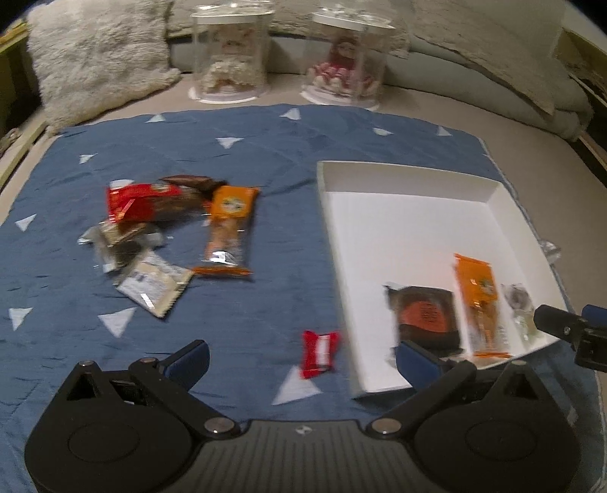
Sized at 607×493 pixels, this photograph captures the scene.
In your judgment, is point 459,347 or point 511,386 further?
point 459,347

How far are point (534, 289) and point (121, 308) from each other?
0.541 meters

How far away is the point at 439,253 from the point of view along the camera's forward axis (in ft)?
1.108

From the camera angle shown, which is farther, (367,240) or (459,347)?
(367,240)

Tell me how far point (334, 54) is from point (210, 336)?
2.128ft

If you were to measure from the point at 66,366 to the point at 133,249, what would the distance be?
0.154m

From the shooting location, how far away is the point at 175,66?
552 mm

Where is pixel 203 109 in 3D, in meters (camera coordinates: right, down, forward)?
(-0.211, -0.359, 0.503)

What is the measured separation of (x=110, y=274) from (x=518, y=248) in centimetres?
56.3

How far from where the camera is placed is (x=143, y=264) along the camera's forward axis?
0.279 metres

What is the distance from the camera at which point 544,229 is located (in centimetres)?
42.5

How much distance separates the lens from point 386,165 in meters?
0.345

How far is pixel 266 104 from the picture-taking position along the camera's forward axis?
538 millimetres

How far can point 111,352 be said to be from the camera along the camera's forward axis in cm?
22.9

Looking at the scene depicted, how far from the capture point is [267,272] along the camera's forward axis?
1.004 feet

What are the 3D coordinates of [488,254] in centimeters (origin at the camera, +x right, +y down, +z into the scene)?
(27.1, -3.4, 35.0)

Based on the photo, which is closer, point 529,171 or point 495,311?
point 495,311
